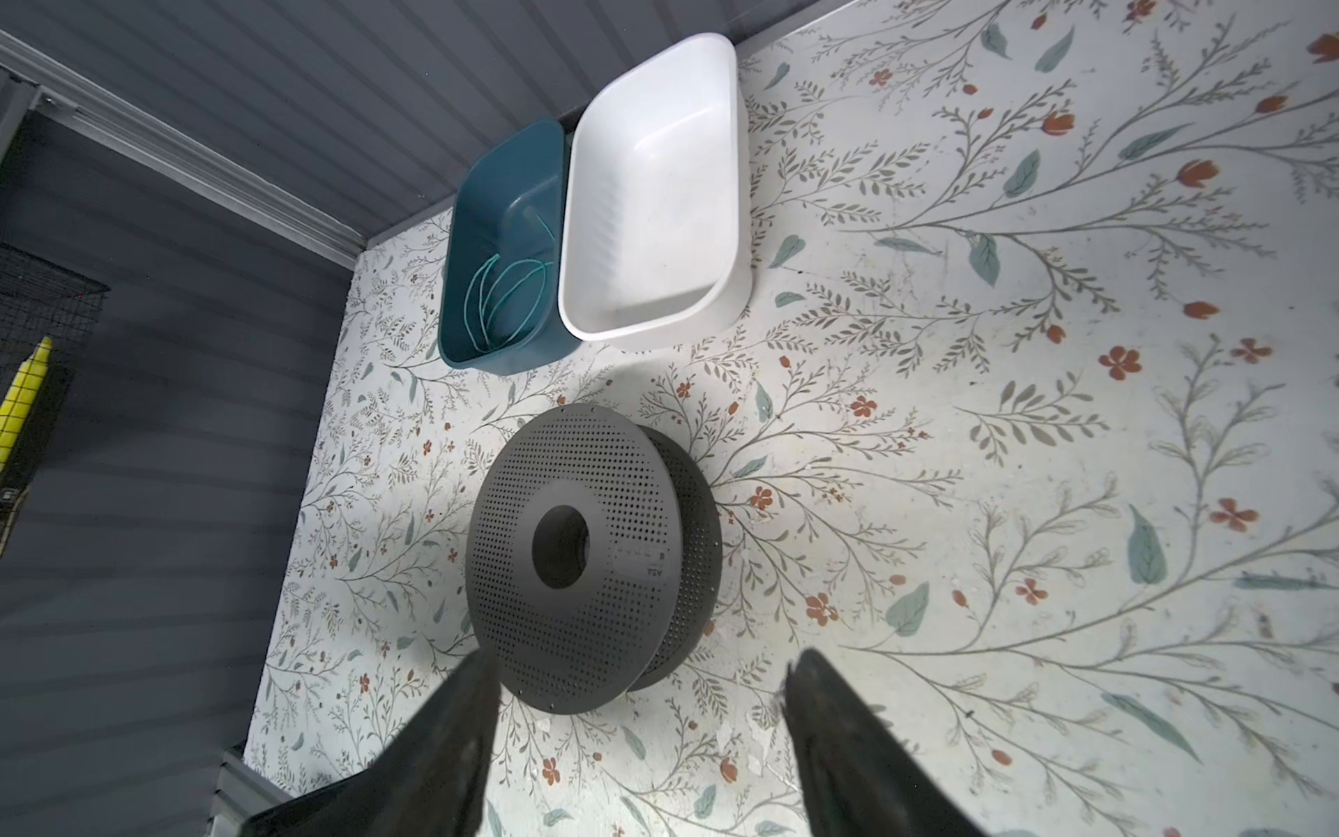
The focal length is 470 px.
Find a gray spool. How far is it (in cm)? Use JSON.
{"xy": [593, 559], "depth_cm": 32.1}
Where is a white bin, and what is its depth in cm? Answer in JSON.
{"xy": [653, 274], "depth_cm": 43.8}
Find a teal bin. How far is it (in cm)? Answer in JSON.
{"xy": [527, 190], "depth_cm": 55.8}
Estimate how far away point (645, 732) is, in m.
0.34
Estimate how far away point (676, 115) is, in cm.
45.0
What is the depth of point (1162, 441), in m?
0.24
